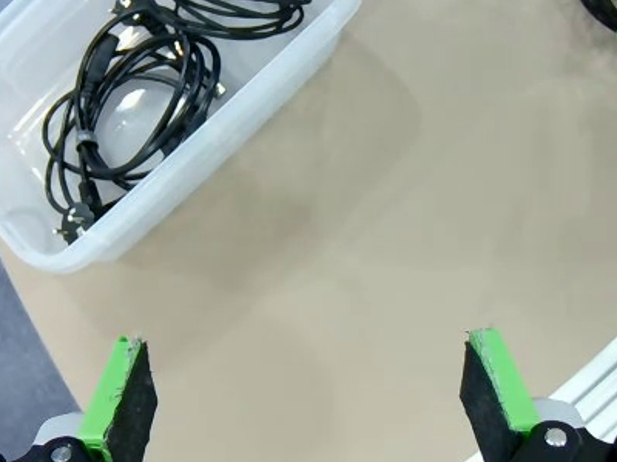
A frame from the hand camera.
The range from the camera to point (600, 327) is 43.9 cm.
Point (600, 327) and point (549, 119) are 19.3 cm apart.
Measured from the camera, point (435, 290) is 45.1 cm away.
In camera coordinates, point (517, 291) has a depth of 44.7 cm.
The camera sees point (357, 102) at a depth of 48.0 cm.
